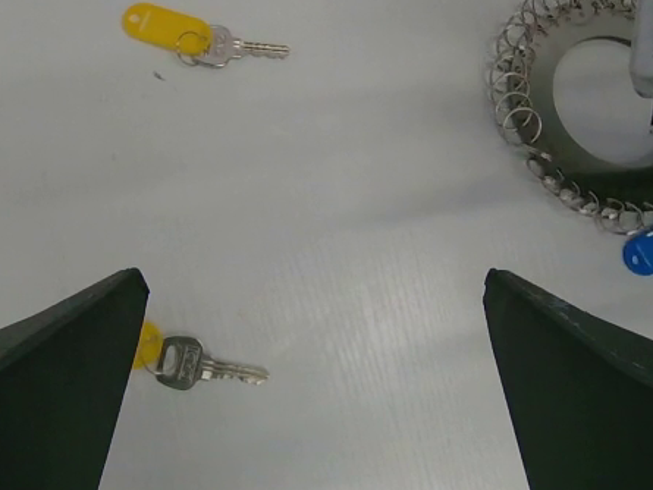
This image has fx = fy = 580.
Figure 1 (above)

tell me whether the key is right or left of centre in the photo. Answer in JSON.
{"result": "left"}
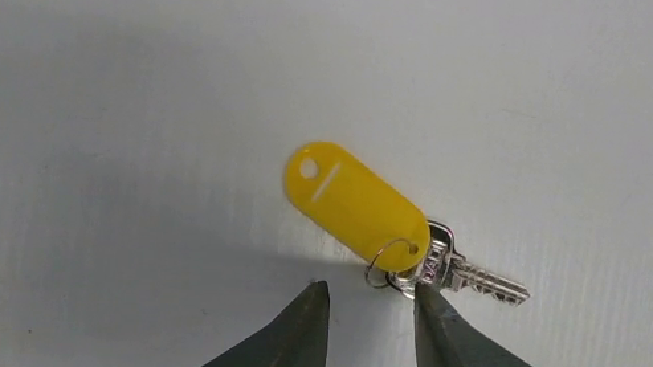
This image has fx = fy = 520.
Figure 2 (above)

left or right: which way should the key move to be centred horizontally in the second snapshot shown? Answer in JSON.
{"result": "left"}
